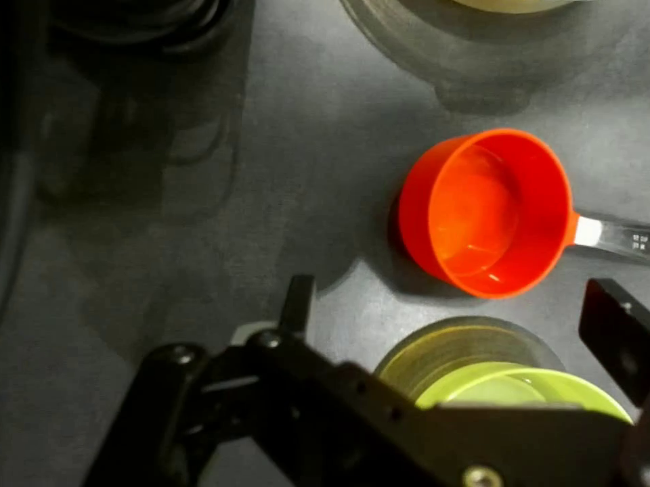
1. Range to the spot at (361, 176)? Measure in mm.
252 mm
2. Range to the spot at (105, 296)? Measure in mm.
255 mm
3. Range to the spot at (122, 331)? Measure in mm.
257 mm
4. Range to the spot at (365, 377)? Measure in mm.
95 mm
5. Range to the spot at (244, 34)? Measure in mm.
246 mm
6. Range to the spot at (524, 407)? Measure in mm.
95 mm
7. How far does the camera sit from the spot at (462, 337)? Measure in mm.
258 mm
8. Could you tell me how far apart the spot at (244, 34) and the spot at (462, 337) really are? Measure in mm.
189 mm
